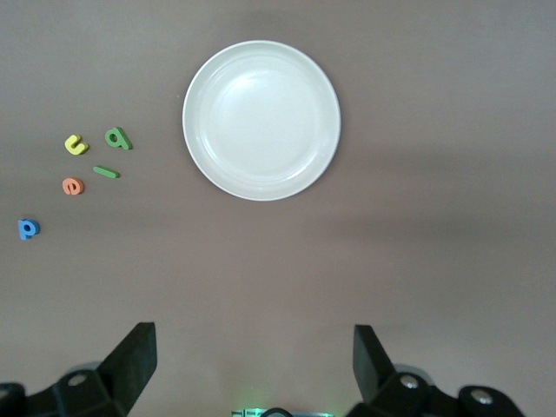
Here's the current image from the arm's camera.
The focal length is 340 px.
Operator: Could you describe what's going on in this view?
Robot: An empty white plate sits on a plain grey-brown surface, with a few small colourful letter-shaped pieces scattered to its left. Two black gripper fingers reach in from the bottom corners, and there is a faint green glow between them at the bottom edge.
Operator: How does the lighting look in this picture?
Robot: Soft and fairly even, with faint shadows.
Operator: Find the distance between the spot at <236, 337> and the camera. Answer in meters.
Robot: around 0.575 m
Operator: For the log: distance between the point at <261, 119> and the spot at <306, 307>? Answer in meters.
Robot: around 0.306 m
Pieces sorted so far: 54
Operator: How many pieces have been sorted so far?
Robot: 54 pieces
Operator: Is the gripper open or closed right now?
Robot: It's open.
